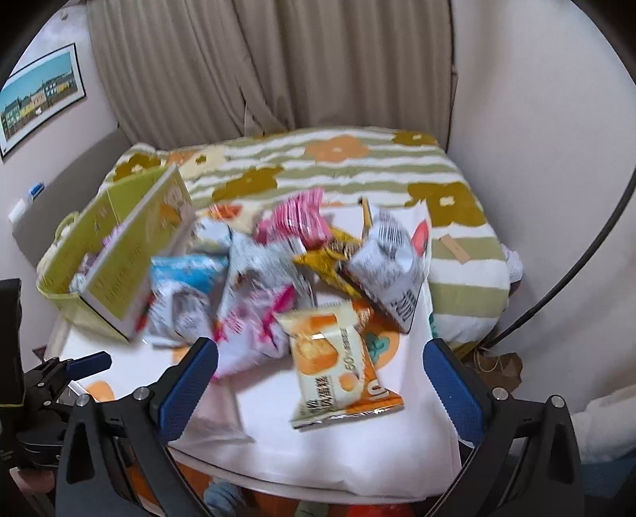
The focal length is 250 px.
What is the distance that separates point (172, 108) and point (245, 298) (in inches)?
64.24

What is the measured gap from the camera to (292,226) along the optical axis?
320 millimetres

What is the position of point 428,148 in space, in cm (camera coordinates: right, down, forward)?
(49.2, -55.2, 91.3)

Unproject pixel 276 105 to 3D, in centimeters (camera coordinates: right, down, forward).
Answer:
(-23.2, -92.9, 112.2)

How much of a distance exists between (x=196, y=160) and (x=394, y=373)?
1286 millimetres

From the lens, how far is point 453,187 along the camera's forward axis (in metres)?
0.699

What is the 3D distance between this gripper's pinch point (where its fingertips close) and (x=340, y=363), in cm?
7.9

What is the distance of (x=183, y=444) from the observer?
0.620 ft

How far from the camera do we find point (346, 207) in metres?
0.417

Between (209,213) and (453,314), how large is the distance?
1.720 ft

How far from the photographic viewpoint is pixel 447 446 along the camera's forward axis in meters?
0.160

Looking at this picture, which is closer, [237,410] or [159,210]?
[237,410]

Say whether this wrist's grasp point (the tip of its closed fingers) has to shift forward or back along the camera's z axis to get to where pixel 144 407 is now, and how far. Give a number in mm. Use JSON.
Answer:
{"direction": "back", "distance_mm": 73}

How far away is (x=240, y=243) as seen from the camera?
0.299 m

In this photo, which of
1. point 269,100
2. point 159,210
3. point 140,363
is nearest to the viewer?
point 140,363

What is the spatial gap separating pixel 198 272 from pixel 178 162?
127.3 cm

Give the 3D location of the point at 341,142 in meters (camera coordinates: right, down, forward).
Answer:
(0.104, -0.593, 1.002)

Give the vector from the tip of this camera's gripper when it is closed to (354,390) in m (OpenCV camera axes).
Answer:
(0.029, 0.062, 0.057)

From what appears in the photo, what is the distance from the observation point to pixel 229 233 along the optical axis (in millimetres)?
317

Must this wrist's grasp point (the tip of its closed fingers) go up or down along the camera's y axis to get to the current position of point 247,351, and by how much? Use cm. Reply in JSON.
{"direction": "down", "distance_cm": 4.0}

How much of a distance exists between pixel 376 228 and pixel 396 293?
0.068 meters

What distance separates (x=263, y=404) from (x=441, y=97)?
56.73 inches

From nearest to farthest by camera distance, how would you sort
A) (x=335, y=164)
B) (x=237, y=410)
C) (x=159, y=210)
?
(x=237, y=410), (x=159, y=210), (x=335, y=164)

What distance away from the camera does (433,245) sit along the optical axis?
569 millimetres

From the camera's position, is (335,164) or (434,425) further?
(335,164)

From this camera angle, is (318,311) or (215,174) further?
(215,174)

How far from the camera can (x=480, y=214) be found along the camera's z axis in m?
0.594
